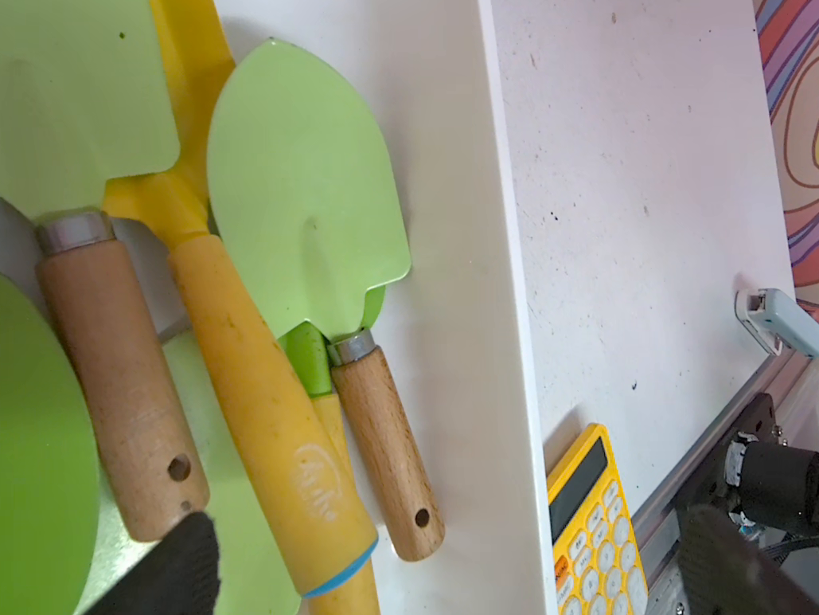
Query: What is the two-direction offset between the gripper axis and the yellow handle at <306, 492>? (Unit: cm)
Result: left: 3.8 cm / down: 3.2 cm
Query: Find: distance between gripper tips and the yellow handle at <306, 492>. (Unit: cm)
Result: 6.2 cm
